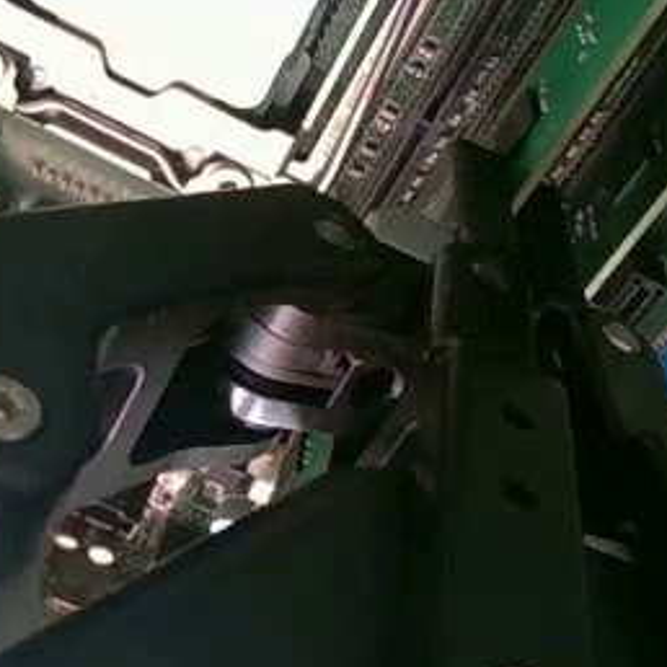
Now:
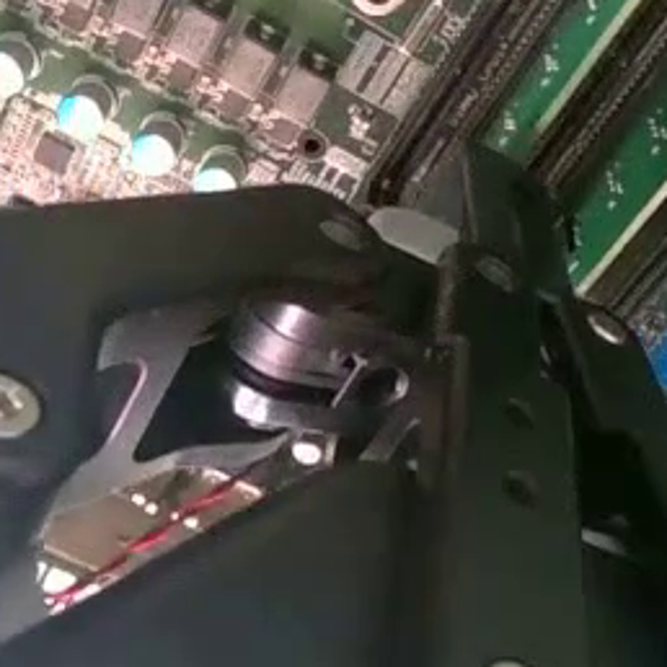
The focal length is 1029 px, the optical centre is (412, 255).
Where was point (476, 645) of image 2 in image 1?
on the gripper
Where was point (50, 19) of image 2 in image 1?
out of view
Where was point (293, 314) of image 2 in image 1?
moved
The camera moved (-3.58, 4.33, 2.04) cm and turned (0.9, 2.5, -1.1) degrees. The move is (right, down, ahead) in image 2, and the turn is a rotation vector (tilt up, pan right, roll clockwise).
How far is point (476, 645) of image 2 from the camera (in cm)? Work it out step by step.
Same point in image 1: it moves with the camera, so can't triangulate
Depth by eye ≈ 6.8 cm
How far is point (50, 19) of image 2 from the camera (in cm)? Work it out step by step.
Same point in image 1: out of view, so can't triangulate
Depth by eye ≈ 17.6 cm
